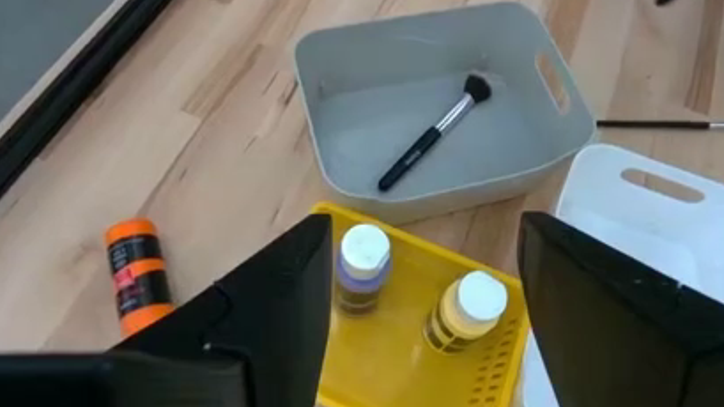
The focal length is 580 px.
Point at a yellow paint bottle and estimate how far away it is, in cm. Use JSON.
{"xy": [462, 319], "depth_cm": 31.2}
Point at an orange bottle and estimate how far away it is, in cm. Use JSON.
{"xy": [144, 303], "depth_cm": 36.0}
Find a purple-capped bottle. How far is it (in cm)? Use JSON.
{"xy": [365, 245], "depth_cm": 31.9}
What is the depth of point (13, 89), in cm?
148.8
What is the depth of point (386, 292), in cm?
40.5
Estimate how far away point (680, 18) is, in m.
0.57
